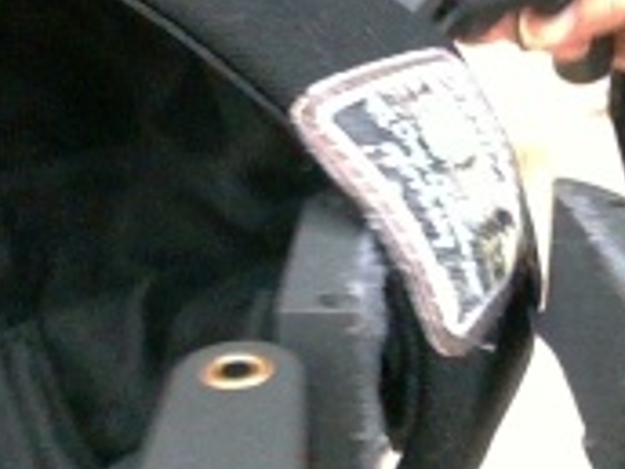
**Question:** Now find how far the cap @ column 78, row 125 is from point column 110, row 118. Give it in m. Tell me briefly.
**Answer:** Straight line: 0.007 meters.

**Question:** I want to know how far point column 481, row 427 is from the camera. Give it in m. Tell me briefly.
**Answer:** Estimated at 0.099 meters.

**Question:** the depth at the cap @ column 78, row 125 (m)? Tell me briefly.
**Answer:** About 0.181 meters.

**Question:** How far away does point column 376, row 205 sit from the point where this was shot (m)? Tell me briefly.
**Answer:** Depth: 0.086 meters.

**Question:** What's the camera's distance to point column 45, row 92 (m)? Tell me briefly.
**Answer:** 0.174 meters from the camera.

**Question:** Guess how far point column 532, row 161 is from the lens. Give it in m. Answer in a sentence.
**Answer:** That's 0.343 meters.

**Question:** Can you tell how far point column 579, row 212 is from the camera (m)? Tell me briefly.
**Answer:** 0.091 meters or so.

**Question:** Point column 535, row 405 and point column 110, row 118: which one is nearer to the camera? Tell me briefly.
**Answer:** Point column 110, row 118, I think.

